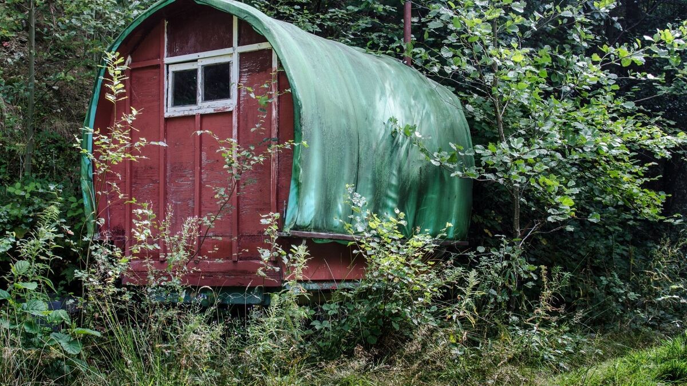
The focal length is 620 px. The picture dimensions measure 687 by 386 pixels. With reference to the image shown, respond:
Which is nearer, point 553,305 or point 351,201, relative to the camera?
point 351,201

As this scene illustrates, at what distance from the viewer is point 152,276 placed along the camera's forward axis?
14.1 feet

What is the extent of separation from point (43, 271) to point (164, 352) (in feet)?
9.47

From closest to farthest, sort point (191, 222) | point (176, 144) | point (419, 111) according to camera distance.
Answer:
point (191, 222), point (176, 144), point (419, 111)

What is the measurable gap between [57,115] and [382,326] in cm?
659

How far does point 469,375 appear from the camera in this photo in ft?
14.2

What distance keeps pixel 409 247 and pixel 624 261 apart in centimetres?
501

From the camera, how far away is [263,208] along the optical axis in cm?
517

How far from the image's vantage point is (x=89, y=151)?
5.89 meters

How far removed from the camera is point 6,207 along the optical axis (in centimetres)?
627

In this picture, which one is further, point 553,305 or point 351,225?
point 553,305

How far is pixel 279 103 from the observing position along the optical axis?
521cm

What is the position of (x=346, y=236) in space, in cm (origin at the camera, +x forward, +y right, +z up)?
(525, 2, -37)

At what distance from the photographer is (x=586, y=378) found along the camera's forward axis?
4.40m

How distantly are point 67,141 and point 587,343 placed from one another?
6.98 metres

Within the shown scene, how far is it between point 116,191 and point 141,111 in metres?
0.78

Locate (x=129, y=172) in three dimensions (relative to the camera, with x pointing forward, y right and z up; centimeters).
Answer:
(585, -202, 19)

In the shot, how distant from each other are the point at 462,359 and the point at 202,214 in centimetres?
255

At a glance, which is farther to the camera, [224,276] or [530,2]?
[530,2]

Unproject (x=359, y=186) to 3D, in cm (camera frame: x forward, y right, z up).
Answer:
(554, 14, 6)

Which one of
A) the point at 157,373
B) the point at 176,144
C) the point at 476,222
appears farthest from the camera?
the point at 476,222

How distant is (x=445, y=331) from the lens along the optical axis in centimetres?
476

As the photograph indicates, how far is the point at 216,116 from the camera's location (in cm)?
551
